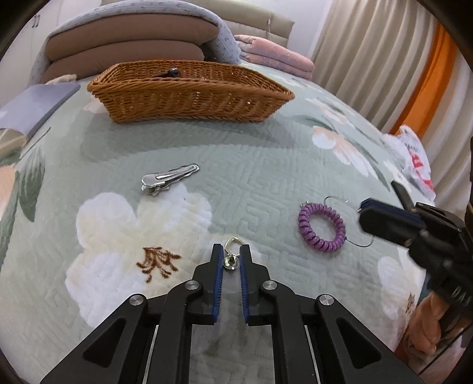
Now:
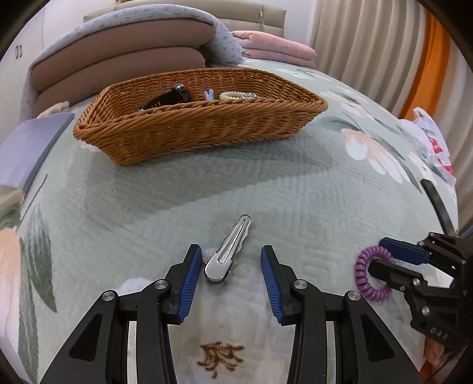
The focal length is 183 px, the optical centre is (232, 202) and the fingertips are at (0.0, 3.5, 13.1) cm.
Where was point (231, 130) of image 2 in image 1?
[208, 106]
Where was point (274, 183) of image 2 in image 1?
[234, 147]
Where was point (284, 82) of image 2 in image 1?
[264, 79]
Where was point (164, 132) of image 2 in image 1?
[156, 98]
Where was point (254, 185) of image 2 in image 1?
[216, 145]
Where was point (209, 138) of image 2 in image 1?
[189, 111]
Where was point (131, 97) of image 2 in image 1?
[133, 76]
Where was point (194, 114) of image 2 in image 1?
[179, 85]
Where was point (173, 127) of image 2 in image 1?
[163, 95]
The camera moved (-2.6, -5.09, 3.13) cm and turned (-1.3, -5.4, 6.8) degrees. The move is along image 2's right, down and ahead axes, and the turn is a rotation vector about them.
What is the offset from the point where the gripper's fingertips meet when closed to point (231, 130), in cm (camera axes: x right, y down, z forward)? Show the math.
Match in image 1: (208, 106)
Lens distortion: too large to triangulate
Depth by eye ≈ 17.5 cm
Right of the camera ≈ -0.2 cm
Down from the camera ≈ -7.2 cm
Offset = (right, down, depth) − fingertips = (-0.2, -7.2, 17.5) − (0.0, 3.5, 13.1) = (-0.2, -10.7, 4.4) cm
Is that point where the fingertips would close? no
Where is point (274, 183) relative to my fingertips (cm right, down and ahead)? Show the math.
Match in image 1: (234, 147)
Lens distortion: small
With the camera's turn undone = (234, 147) rotated by (1.3, 5.4, -6.8) degrees = (244, 141)
Disparity in y = 141 − 183 = -42 px
Pixels from centre = 141 − 202 = -61 px
Depth = (focal length × move down − pixels from centre × move ahead) / disparity = (183 × (-5.09) − (-61) × 3.13) / (-42) = (-931.47 − (-190.93)) / (-42) = -740.54 / (-42) = 17.6 cm
Right of the camera = (x − centre x) × depth / focal length = (274 − 232) × 17.6 / 183 = 4.0 cm
Down from the camera = (y − centre y) × depth / focal length = (183 − 202) × 17.6 / 183 = -1.8 cm
Offset = (right, down, depth) − fingertips = (4.0, -1.8, 17.6) − (0.0, 3.5, 13.1) = (4.0, -5.3, 4.5) cm
Is that point where the fingertips would close? no
